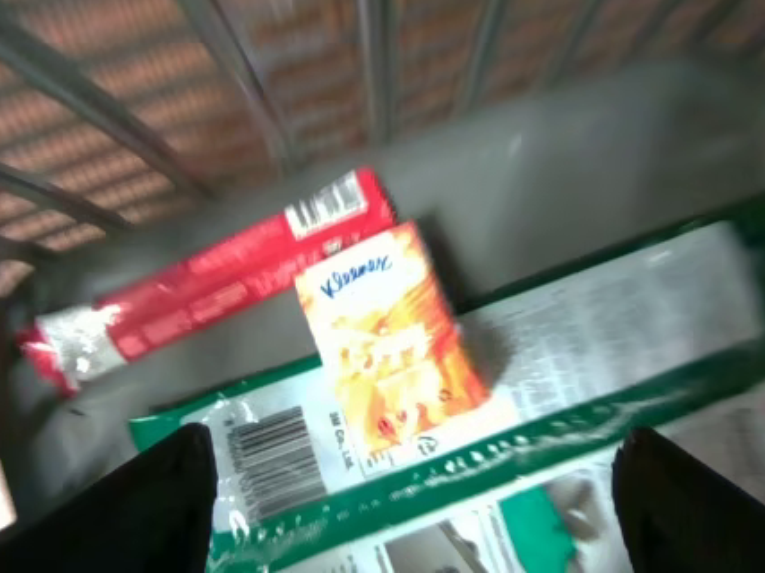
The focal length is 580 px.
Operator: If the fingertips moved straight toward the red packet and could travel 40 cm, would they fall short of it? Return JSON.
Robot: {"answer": false}
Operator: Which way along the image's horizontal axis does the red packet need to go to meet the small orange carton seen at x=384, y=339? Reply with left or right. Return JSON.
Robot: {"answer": "right"}
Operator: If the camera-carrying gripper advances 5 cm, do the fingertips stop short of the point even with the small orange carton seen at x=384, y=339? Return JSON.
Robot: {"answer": true}
